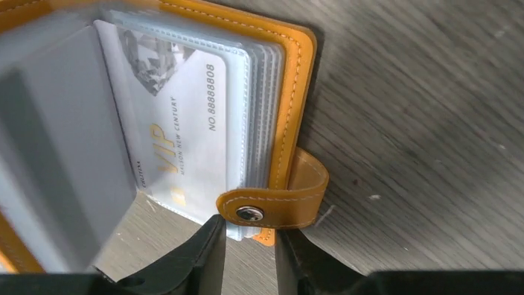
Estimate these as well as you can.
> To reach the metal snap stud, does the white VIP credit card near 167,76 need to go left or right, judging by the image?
right
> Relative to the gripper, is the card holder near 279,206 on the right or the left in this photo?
right
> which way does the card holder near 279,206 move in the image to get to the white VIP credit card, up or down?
up
